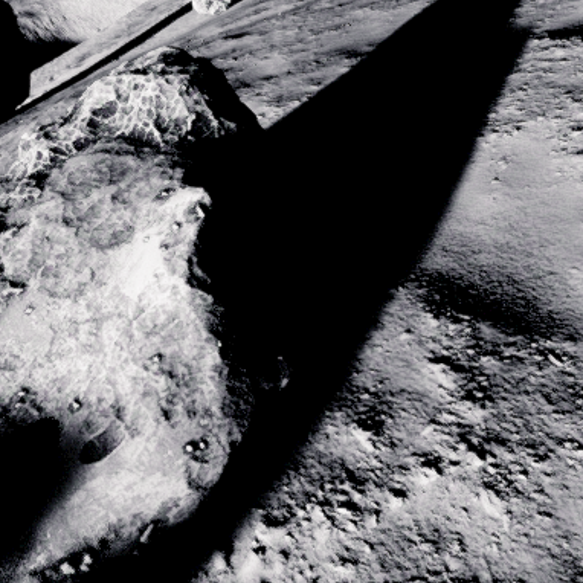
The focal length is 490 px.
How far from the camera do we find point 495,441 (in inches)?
69.1

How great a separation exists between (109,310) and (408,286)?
1.37 metres

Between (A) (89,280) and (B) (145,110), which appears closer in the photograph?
(A) (89,280)

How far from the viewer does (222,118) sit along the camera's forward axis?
2524 mm

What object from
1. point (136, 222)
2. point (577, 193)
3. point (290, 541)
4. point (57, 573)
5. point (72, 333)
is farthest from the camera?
point (577, 193)

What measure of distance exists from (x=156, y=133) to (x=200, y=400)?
133 cm

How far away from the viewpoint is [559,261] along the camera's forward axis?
2155 mm

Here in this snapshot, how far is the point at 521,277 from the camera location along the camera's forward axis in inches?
86.4

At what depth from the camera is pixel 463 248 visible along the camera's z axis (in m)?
2.49

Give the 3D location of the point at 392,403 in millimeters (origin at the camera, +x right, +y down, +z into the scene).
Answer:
(438, 467, 2055)

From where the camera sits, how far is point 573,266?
2.10 metres

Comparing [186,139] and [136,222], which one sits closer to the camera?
[136,222]

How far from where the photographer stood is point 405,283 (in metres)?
2.49

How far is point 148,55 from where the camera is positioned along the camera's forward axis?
2.94 meters

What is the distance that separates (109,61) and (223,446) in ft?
70.8

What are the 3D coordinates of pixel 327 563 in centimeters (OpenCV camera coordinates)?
(14, 93, 176)

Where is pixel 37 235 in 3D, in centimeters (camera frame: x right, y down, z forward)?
(-101, -24, 218)

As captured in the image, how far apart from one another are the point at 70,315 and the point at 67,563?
834mm

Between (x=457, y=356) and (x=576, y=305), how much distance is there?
0.56 meters

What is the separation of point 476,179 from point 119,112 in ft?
6.56

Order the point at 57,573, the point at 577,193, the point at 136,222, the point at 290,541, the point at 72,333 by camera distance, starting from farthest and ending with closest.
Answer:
the point at 577,193
the point at 136,222
the point at 72,333
the point at 290,541
the point at 57,573

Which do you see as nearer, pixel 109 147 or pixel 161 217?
pixel 161 217

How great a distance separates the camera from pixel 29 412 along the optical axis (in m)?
1.90
